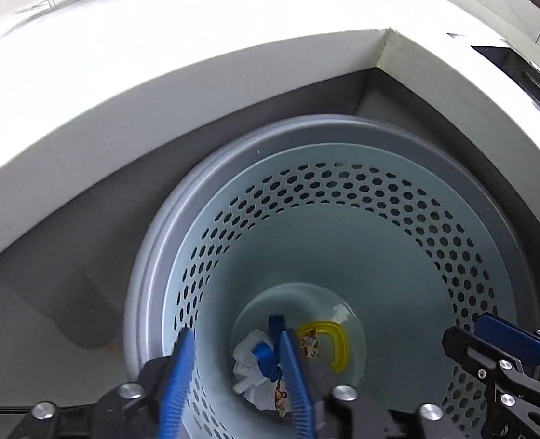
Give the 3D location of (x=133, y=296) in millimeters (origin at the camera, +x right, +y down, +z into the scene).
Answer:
(-62, 34, 120)

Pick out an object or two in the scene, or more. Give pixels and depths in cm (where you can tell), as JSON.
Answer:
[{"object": "white counter", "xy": [54, 73], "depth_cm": 10.0}, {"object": "blue ribbon", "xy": [267, 358], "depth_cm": 31.9}, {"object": "pale blue perforated trash basket", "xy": [406, 208], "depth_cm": 23.6}, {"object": "yellow ring", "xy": [329, 341]}]

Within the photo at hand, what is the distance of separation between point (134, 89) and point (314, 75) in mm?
106

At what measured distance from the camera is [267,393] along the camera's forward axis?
303mm

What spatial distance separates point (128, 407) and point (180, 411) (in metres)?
0.021

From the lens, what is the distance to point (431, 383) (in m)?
0.216

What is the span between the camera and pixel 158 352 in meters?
0.117

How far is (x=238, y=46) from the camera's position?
11.3 centimetres

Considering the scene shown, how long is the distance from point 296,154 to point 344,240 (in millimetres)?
131

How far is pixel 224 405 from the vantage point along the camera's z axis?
20.2 cm

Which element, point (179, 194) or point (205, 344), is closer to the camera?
point (179, 194)

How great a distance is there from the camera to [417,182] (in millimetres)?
212

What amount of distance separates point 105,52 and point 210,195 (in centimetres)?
9.7

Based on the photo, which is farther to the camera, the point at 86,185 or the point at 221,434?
the point at 221,434

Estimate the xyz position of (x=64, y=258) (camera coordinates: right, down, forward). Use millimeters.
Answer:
(-110, 18, 131)

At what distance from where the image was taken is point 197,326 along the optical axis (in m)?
0.198

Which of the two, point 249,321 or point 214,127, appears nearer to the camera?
point 214,127

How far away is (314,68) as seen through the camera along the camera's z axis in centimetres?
15.3
